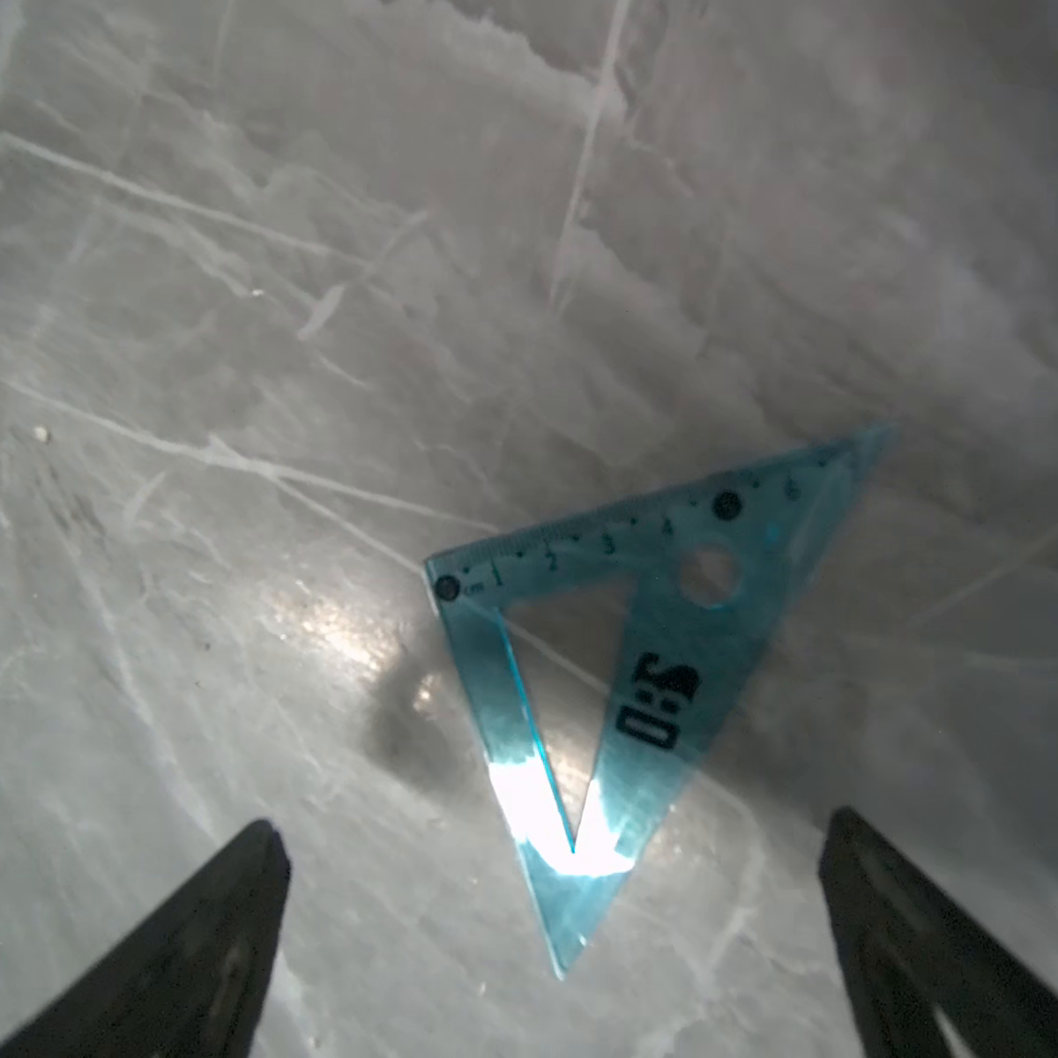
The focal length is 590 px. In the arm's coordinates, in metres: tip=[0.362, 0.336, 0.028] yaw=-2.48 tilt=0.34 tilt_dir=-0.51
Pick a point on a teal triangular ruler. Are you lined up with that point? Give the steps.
Teal triangular ruler: pixel (588, 659)
Where the gripper would land: (551, 799)
Offset right in the picture ≈ 0.007 m
Offset up in the picture ≈ 0.026 m
Picture right, in the arm's axes = (cos(yaw), sin(yaw)) = (cos(-2.48), sin(-2.48)) = (-0.789, -0.614)
Picture up, in the arm's axes = (-sin(yaw), cos(yaw)) = (0.614, -0.789)
Move = offset right × picture right + offset up × picture up = 0.007 × (-0.789, -0.614) + 0.026 × (0.614, -0.789) = (0.010, -0.025) m
New position = tip + move = (0.362, 0.336) + (0.010, -0.025) = (0.372, 0.311) m
Distance to move = √(0.010² + (-0.025)²) = 0.027 m
Lined up (within 0.02 m)? 0.027 ≥ 0.02, so no
